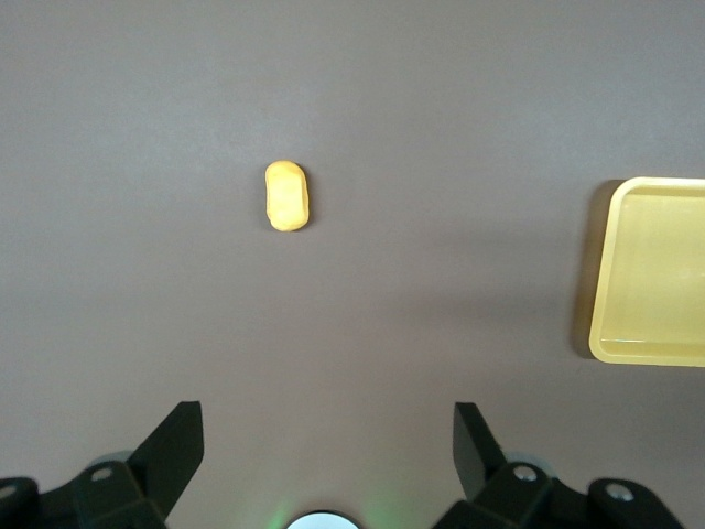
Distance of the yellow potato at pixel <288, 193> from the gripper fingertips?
The yellow potato at pixel <288, 193> is 424 millimetres away.
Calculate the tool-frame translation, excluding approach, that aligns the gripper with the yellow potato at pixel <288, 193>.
To line the gripper up with the yellow potato at pixel <288, 193> in its own frame, it should move 78 millimetres left and 125 millimetres up.
